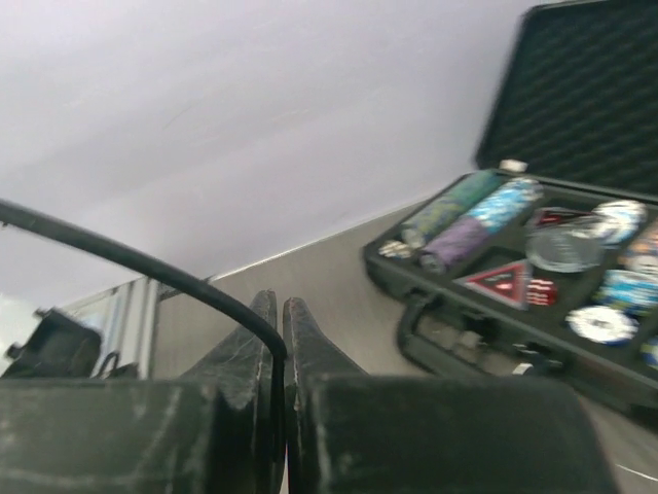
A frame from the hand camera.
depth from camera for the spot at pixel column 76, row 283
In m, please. The depth is 0.687 m.
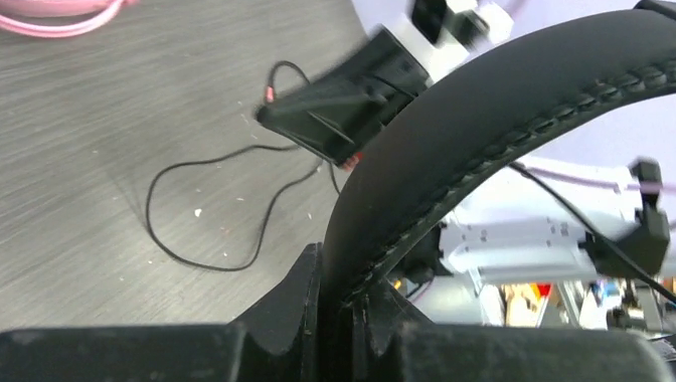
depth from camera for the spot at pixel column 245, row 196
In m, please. The depth is 0.590 m.
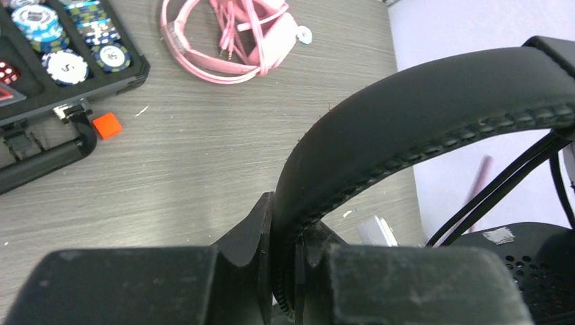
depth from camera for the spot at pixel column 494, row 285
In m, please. The depth is 0.032 m.
